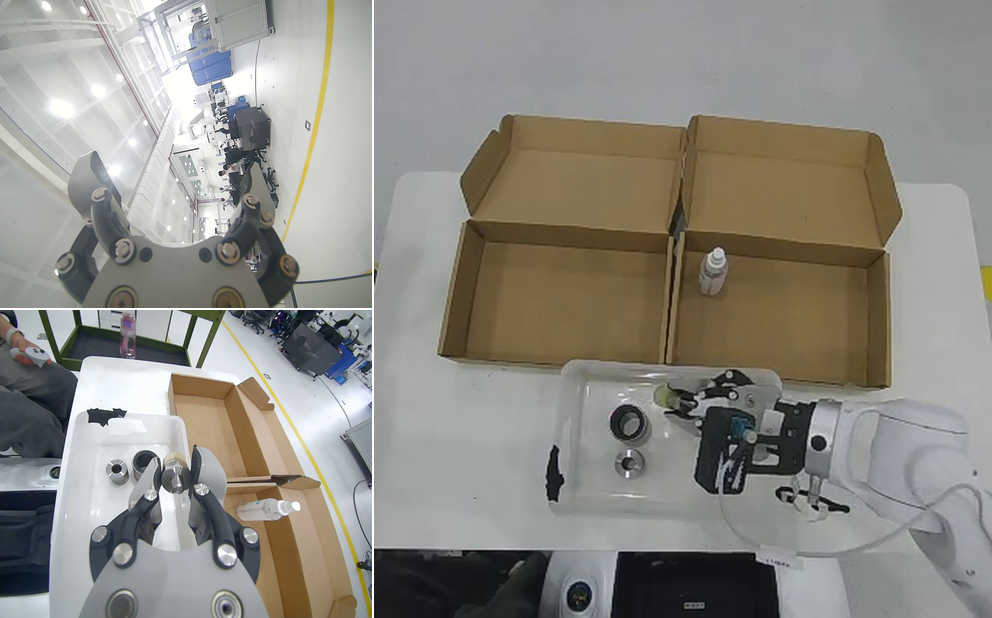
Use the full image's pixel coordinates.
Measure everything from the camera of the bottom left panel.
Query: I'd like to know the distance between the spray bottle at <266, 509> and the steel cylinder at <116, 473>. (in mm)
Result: About 295 millimeters
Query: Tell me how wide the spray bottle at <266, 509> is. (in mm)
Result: About 42 millimeters
